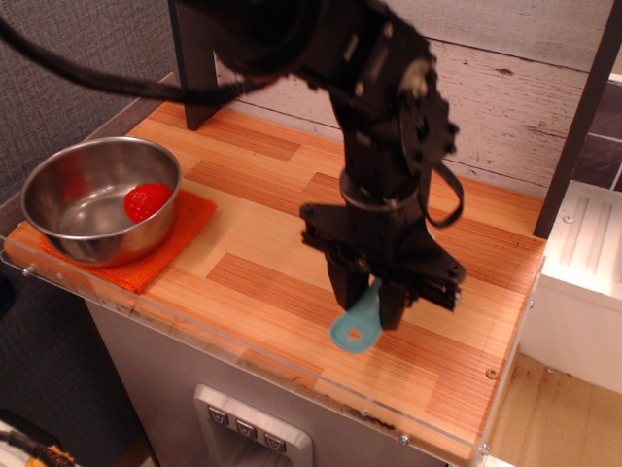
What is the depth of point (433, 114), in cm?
25.9
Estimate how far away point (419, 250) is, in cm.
32.4
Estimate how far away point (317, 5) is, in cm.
17.2
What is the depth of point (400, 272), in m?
0.332
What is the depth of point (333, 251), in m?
0.347
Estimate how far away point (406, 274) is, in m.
0.331
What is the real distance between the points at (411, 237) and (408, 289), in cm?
2.9
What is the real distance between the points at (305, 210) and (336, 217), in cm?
1.9
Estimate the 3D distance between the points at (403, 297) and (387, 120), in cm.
10.6
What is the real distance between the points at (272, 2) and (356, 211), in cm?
15.5
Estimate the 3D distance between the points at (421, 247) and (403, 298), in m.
0.031
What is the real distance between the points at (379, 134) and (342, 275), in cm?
11.1
